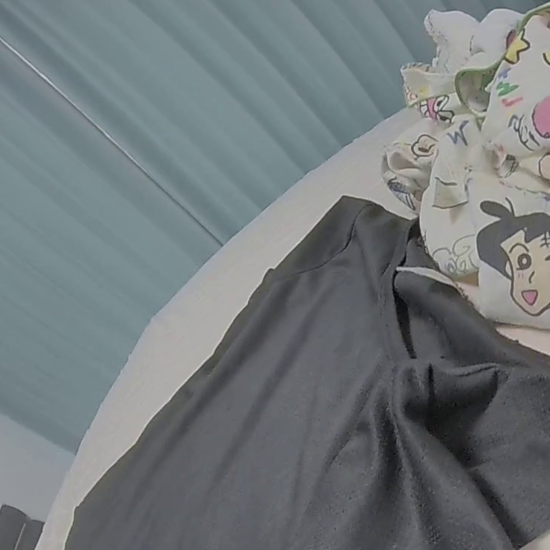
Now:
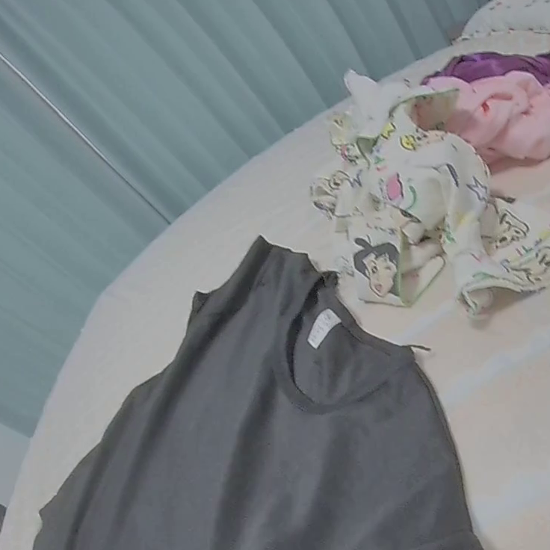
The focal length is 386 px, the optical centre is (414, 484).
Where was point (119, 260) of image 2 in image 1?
[174, 285]
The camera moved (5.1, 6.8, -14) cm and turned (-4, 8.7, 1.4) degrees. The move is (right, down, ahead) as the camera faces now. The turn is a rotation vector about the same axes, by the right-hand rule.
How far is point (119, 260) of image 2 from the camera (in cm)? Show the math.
In image 1: (174, 285)
Lens distortion: too large to triangulate
Estimated depth ≈ 130.1 cm
